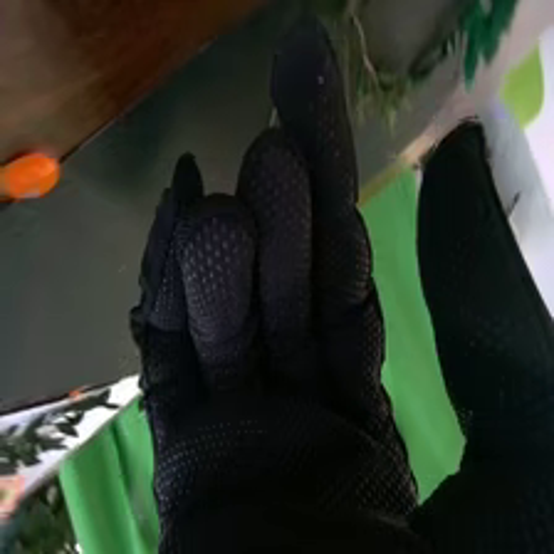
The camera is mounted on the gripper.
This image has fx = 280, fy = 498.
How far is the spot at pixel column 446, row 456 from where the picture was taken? 1.36 metres
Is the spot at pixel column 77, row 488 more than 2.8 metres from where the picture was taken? nope
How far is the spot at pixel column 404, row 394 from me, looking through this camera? 1.37 metres
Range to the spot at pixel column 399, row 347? 1.37 metres
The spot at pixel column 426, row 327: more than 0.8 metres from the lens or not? yep
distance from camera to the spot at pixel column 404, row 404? 1.37 metres
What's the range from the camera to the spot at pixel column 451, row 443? 1.36 metres
